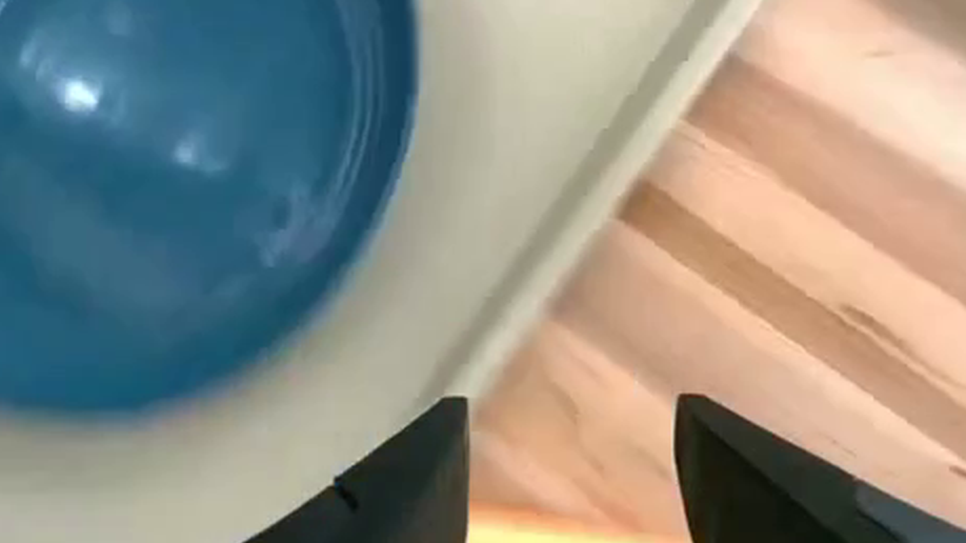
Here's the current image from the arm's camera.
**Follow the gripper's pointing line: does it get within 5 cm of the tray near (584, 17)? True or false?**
false

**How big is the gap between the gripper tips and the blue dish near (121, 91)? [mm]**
From the fingertips, the distance to the blue dish near (121, 91) comes to 266 mm.

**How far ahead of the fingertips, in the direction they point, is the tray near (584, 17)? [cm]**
Only counting the approach direction, the tray near (584, 17) is forward of the fingertip plane by 18.5 cm.

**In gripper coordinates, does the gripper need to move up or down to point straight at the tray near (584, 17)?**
In the gripper's frame, the vertical direction toward the tray near (584, 17) is up.

